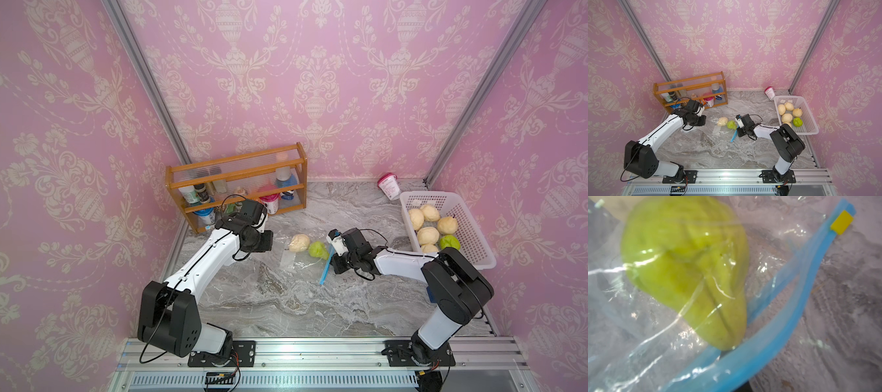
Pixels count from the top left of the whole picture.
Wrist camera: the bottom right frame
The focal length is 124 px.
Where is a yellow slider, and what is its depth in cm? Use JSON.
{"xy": [841, 221], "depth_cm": 8.9}
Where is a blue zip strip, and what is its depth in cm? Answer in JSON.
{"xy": [804, 293], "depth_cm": 9.5}
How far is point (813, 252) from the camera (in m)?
0.096
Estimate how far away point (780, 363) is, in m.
0.094
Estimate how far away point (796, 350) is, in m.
0.092
